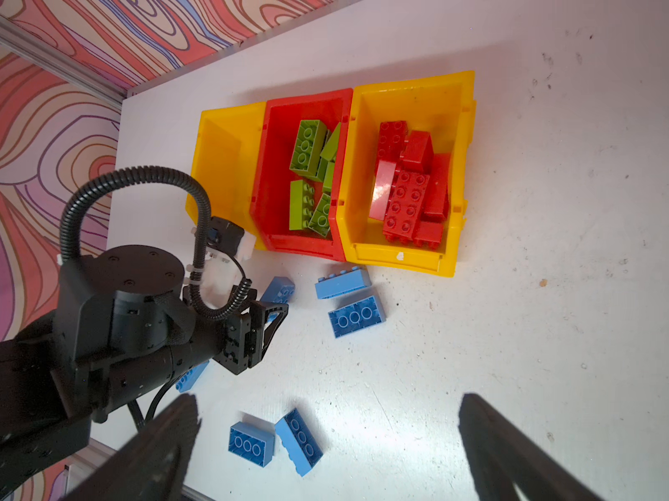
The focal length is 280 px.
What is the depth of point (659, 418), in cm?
23.8
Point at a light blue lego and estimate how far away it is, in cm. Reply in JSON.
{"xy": [250, 441], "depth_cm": 38.7}
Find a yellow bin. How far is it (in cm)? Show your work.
Pixel: (434, 101)
Edge pixels: (345, 158), (464, 174)
Span in the image = √((464 - 345)² + (174 - 158)²) = 120 px
Actual span ≈ 11.8 cm
Distance = focal length · actual span / span in the image = 280 · 11.8 / 120 = 27.5 cm
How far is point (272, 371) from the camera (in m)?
0.41
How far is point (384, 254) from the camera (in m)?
0.32
